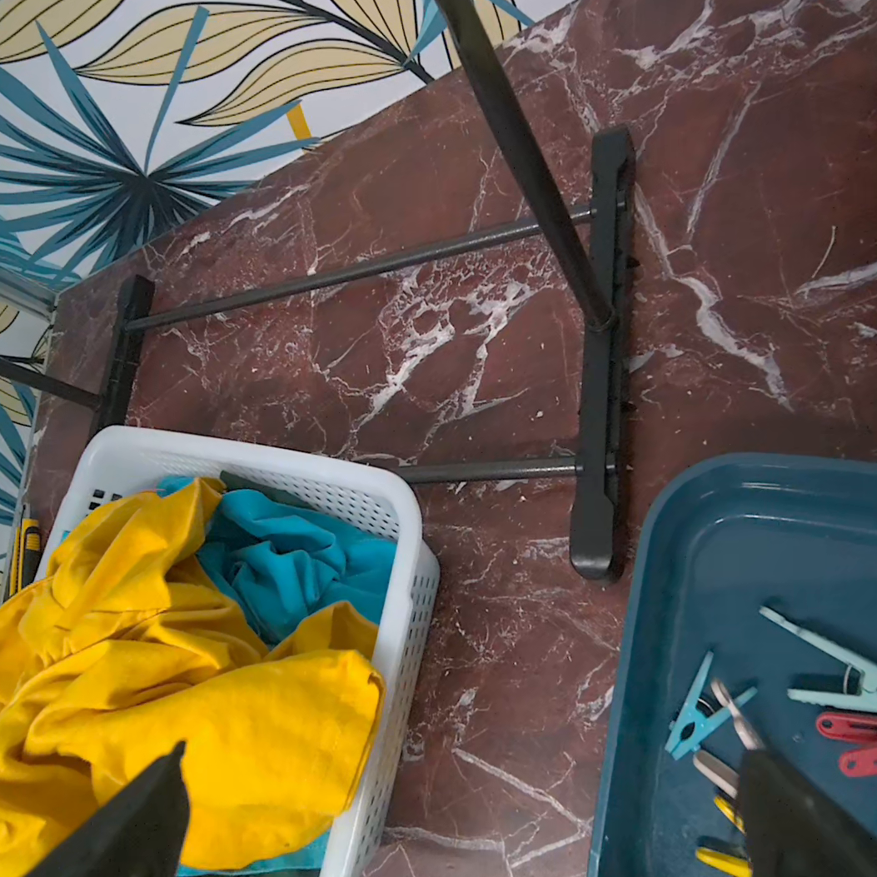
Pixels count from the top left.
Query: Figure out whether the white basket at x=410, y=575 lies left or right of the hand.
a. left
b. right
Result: a
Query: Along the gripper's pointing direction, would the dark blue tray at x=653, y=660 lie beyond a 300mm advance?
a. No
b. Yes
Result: a
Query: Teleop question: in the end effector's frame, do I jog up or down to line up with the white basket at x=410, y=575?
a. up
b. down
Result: b
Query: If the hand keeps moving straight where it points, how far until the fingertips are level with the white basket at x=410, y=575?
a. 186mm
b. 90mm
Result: a
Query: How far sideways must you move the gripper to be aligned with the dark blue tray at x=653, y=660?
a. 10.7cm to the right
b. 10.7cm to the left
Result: a
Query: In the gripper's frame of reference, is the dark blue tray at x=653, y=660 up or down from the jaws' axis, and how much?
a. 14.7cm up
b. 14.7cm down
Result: b
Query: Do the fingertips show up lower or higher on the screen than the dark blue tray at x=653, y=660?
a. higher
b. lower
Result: b
